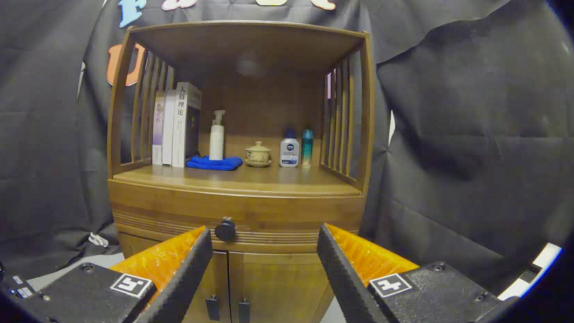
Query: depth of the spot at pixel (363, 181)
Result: 43.4 cm.
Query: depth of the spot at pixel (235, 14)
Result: 93.5 cm.
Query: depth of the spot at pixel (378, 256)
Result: 10.3 cm.
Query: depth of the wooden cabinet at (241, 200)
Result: 40.0 cm.
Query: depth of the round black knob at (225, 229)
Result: 37.0 cm.
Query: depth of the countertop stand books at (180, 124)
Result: 55.1 cm.
